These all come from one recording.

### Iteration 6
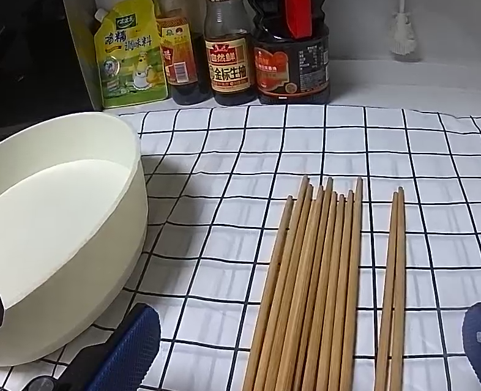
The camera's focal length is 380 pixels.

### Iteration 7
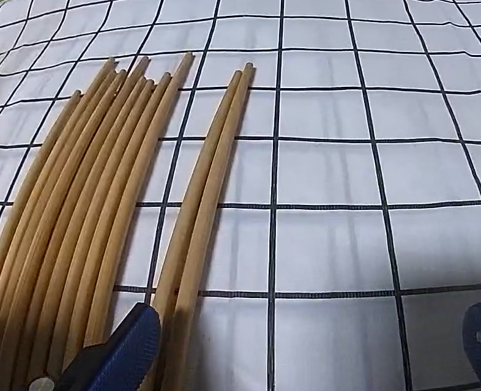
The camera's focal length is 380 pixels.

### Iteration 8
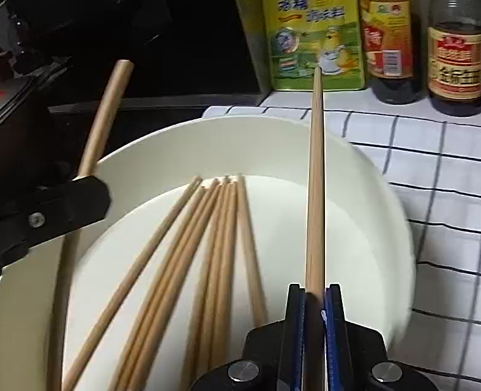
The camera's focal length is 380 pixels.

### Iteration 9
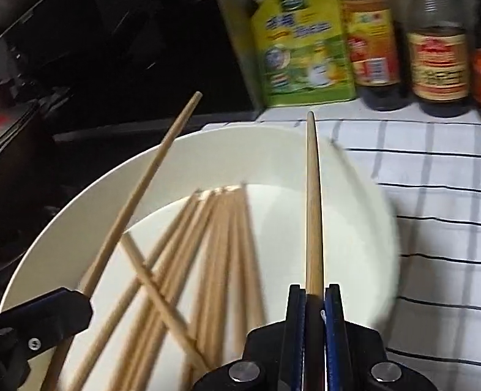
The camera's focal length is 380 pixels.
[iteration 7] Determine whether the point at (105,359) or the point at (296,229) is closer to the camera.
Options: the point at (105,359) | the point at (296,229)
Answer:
the point at (105,359)
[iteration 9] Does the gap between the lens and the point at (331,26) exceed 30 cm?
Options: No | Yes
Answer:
Yes
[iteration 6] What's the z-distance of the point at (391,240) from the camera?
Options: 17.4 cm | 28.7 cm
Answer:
28.7 cm
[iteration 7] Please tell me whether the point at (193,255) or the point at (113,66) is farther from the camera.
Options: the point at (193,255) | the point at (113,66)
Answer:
the point at (113,66)
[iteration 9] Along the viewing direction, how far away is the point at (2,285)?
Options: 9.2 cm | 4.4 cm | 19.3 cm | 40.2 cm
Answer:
40.2 cm
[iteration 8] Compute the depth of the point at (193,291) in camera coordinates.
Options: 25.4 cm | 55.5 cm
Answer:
25.4 cm
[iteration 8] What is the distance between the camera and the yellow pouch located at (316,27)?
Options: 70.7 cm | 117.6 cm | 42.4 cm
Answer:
42.4 cm
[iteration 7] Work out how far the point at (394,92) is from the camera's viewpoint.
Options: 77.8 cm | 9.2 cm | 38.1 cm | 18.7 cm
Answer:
18.7 cm
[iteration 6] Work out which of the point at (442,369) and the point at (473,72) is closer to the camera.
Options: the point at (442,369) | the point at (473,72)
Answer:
the point at (442,369)
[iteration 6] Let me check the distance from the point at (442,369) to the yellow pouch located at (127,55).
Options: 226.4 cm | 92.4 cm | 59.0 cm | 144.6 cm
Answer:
59.0 cm
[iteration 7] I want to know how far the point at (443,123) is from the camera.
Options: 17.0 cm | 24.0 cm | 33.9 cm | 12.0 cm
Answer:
17.0 cm
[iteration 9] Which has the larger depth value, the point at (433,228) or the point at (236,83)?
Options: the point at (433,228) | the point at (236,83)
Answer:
the point at (236,83)
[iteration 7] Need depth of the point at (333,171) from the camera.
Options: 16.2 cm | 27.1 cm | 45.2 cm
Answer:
16.2 cm
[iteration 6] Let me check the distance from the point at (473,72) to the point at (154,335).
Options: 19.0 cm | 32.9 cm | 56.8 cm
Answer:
56.8 cm
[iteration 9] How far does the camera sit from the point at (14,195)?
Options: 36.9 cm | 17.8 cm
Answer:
36.9 cm
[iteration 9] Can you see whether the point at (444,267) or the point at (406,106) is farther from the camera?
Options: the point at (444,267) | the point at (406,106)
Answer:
the point at (406,106)
